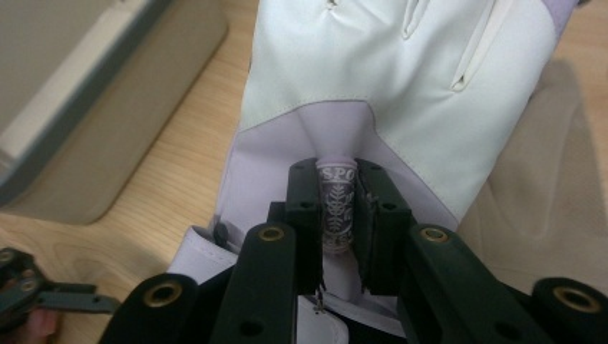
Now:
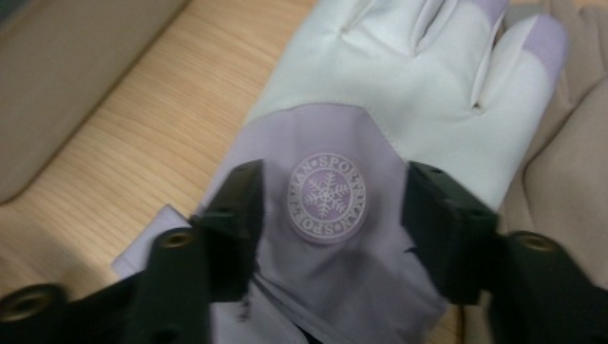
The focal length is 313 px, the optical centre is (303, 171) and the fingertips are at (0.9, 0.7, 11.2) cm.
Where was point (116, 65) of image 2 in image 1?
[168, 106]
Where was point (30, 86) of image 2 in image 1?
[115, 131]
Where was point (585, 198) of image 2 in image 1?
[529, 179]
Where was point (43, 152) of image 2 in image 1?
[121, 179]
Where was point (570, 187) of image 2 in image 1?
[518, 172]
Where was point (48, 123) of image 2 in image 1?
[124, 157]
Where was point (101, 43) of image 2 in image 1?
[158, 92]
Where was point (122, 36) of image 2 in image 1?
[172, 84]
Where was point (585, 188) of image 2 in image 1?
[529, 171]
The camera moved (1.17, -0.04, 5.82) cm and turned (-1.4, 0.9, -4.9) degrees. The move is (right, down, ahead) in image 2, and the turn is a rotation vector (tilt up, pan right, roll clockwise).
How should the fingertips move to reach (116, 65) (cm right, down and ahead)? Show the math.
Same point in image 1: (168, 106)
Lens distortion: small
Without the rotation = (168, 106) rotated by (1.4, -0.9, 4.9) degrees = (168, 86)
Disparity in x = 168 - 116 = 52 px
Pixels from centre = 168 - 303 = -135 px
Depth = (focal length * move right - pixels from centre * move ahead) / disparity = (313 * 1.17 - (-135) * 5.82) / 52 = (366.21 - (-785.7)) / 52 = 1151.91 / 52 = 22.2 cm
Right of the camera ~ -13.4 cm
Down from the camera ~ -7.6 cm
From the fingertips = (right, down, depth) - fingertips = (-13.4, -7.6, 22.2) - (0.9, 0.7, 11.2) = (-14.3, -8.3, 11.0) cm
Between the fingers? no
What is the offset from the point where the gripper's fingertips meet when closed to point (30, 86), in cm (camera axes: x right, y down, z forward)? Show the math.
Same point in image 1: (115, 131)
Lens distortion: small
Without the rotation = (115, 131) rotated by (1.4, -0.9, 4.9) degrees = (112, 106)
Disparity in x = 112 - 30 = 82 px
Pixels from centre = 112 - 303 = -191 px
Depth = (focal length * move right - pixels from centre * move ahead) / disparity = (313 * 1.17 - (-191) * 5.82) / 82 = (366.21 - (-1111.62)) / 82 = 1477.83 / 82 = 18.0 cm
Right of the camera ~ -15.9 cm
Down from the camera ~ -4.9 cm
From the fingertips = (right, down, depth) - fingertips = (-15.9, -4.9, 18.0) - (0.9, 0.7, 11.2) = (-16.8, -5.6, 6.8) cm
Between the fingers? no
